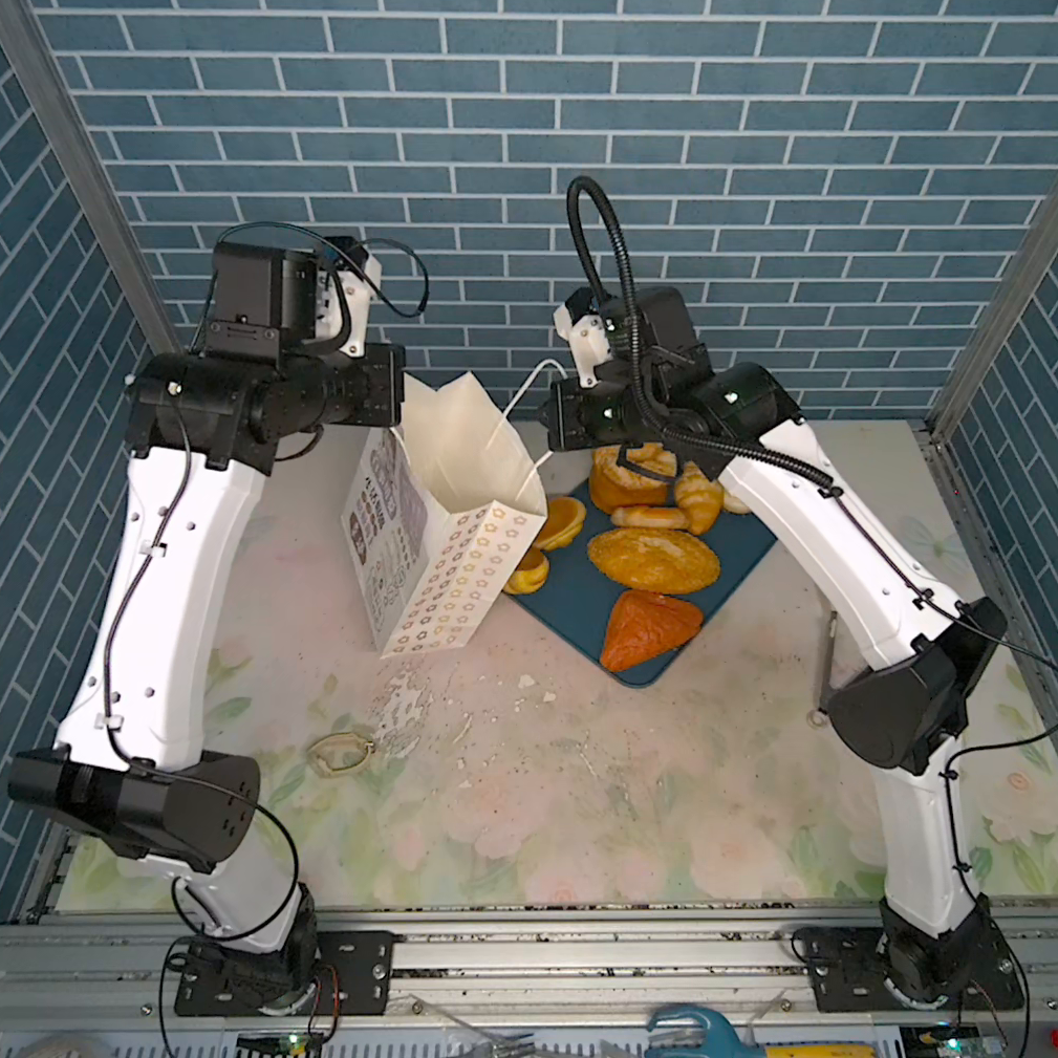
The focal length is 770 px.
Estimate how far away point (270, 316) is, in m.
0.502
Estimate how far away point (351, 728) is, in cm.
92.3
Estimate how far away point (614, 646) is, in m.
0.951
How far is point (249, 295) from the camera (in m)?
0.496
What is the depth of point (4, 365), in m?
0.818
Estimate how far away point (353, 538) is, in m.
0.977
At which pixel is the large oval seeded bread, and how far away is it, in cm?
(622, 556), 101.8 cm
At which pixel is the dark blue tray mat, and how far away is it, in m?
(618, 596), 1.016 m
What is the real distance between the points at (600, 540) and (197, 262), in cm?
67.4
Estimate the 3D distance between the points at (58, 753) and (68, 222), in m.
0.776
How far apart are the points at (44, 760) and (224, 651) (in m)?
0.589
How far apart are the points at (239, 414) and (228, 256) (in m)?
0.118
